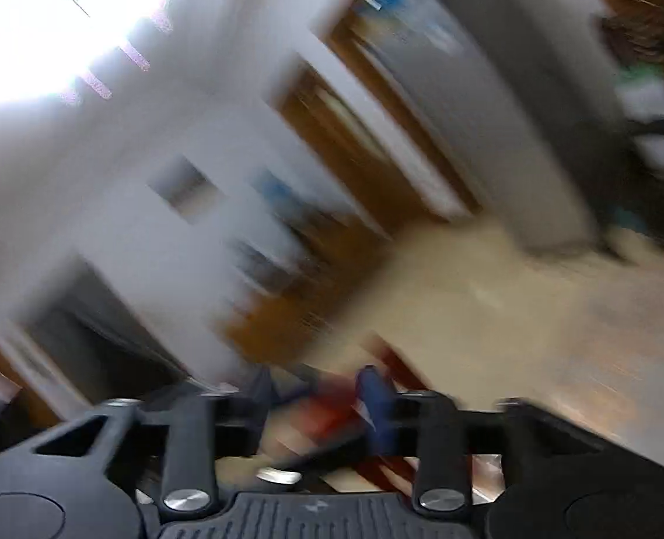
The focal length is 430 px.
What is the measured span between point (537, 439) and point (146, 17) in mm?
3235

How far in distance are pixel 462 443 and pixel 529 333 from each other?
1.958 meters

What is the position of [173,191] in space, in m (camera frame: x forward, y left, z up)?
(3.942, 1.522, 0.755)

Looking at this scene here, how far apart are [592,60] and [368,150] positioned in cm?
242.7

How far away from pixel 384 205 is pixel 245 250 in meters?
1.435

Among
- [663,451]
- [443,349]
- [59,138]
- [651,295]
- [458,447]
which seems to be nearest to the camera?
[458,447]

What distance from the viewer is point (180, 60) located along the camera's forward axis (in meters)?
3.473

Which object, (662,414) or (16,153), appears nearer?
(662,414)

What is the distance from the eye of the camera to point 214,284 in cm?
401.8

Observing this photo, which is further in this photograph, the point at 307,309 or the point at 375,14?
the point at 307,309

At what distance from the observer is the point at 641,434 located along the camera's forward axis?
348 millimetres

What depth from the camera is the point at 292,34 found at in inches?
120.17

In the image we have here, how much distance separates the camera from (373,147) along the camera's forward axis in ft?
12.742

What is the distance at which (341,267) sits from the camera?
13.996 ft

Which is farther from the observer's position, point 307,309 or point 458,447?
point 307,309

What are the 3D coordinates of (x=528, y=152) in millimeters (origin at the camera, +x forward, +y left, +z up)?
(1828, -917, 545)

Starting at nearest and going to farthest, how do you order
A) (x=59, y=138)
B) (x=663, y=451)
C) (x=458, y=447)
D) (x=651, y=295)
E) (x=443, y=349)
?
(x=458, y=447) < (x=663, y=451) < (x=651, y=295) < (x=443, y=349) < (x=59, y=138)

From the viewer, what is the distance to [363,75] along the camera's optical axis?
3036mm

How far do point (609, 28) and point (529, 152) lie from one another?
2.575 feet

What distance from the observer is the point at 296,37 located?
3070mm

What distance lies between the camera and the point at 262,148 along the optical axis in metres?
4.259

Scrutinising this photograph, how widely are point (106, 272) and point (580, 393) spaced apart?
4.015 meters

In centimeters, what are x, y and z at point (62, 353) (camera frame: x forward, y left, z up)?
(332.0, 242.1, -76.0)
